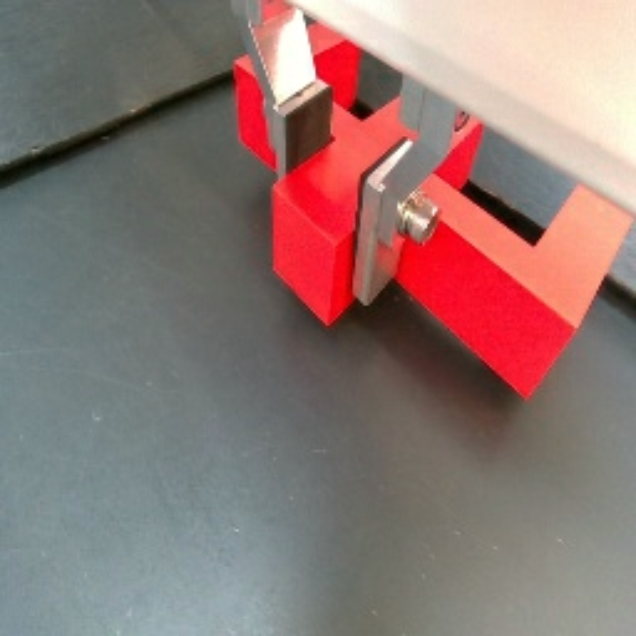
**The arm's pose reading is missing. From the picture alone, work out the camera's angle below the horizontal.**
48 degrees.

